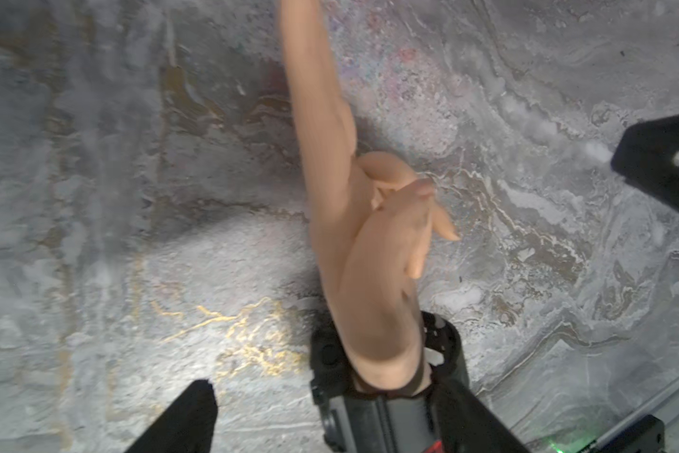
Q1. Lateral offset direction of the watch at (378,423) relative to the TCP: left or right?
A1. Right, that's it.

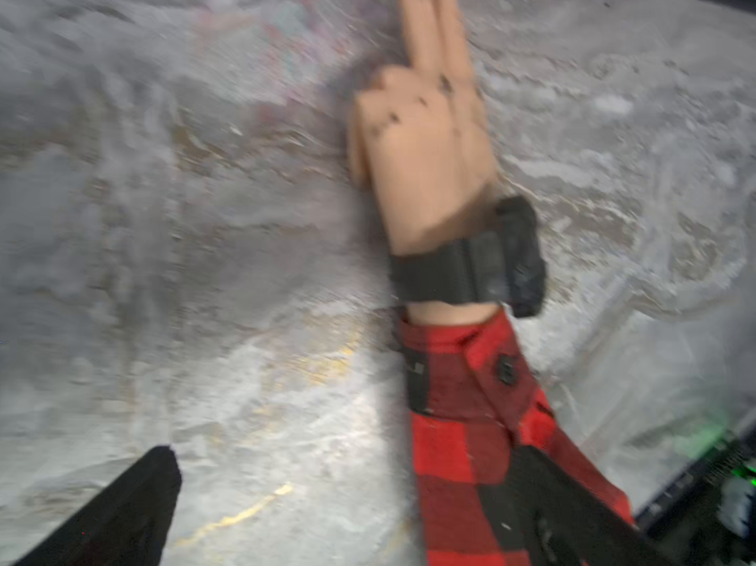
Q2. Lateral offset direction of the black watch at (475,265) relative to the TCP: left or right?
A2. Right, that's it.

